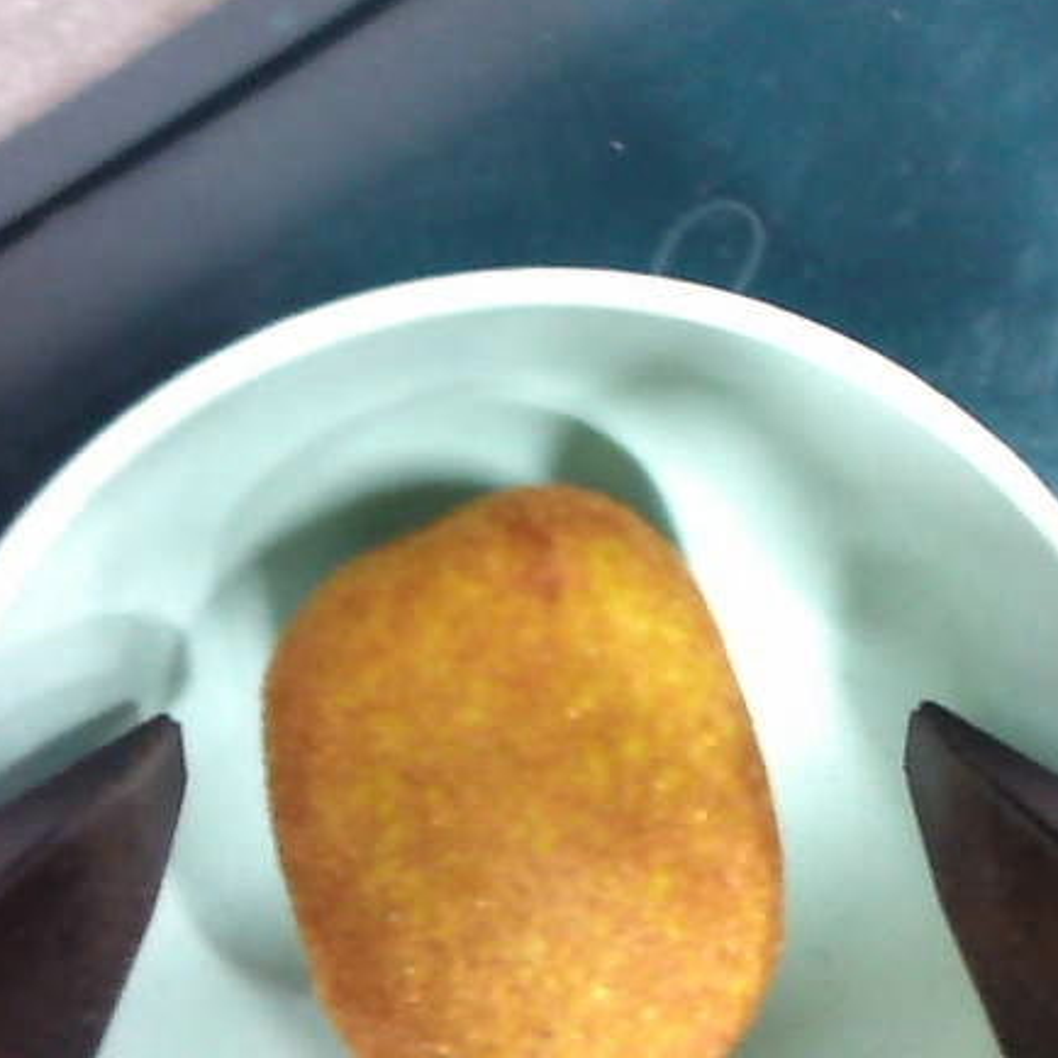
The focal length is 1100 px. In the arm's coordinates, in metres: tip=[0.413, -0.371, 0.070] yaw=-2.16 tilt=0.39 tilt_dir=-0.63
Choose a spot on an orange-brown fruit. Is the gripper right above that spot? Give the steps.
Orange-brown fruit: pixel (520, 793)
Spot straight below the gripper: (558, 739)
Gap right in the picture ≈ -0.003 m
Gap up in the picture ≈ -0.002 m
Picture right, in the arm's axes = (cos(yaw), sin(yaw)) = (cos(-2.16), sin(-2.16)) = (-0.556, -0.831)
Picture up, in the arm's axes = (-sin(yaw), cos(yaw)) = (0.831, -0.556)
Move = gap right × picture right + gap up × picture up = -0.003 × (-0.556, -0.831) + (-0.002) × (0.831, -0.556) = (0.000, 0.004) m
Target = tip + move = (0.413, -0.371) + (0.000, 0.004) = (0.413, -0.367) m
Distance to move = √(0.000² + 0.004²) = 0.004 m
Lined up (within 0.02 m)? 0.004 < 0.02, so yes
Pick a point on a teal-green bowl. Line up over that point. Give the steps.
Teal-green bowl: pixel (922, 549)
Spot straight below the gripper: (558, 739)
Gap right in the picture ≈ 0.042 m
Gap up in the picture ≈ 0.021 m
Picture right, in the arm's axes = (cos(yaw), sin(yaw)) = (cos(-2.16), sin(-2.16)) = (-0.556, -0.831)
Picture up, in the arm's axes = (-sin(yaw), cos(yaw)) = (0.831, -0.556)
Move = gap right × picture right + gap up × picture up = 0.042 × (-0.556, -0.831) + 0.021 × (0.831, -0.556) = (-0.006, -0.047) m
Target = tip + move = (0.413, -0.371) + (-0.006, -0.047) = (0.407, -0.418) m
Distance to move = √((-0.006)² + (-0.047)²) = 0.047 m
Already lined up (within 0.02 m)? 0.047 ≥ 0.02, so no
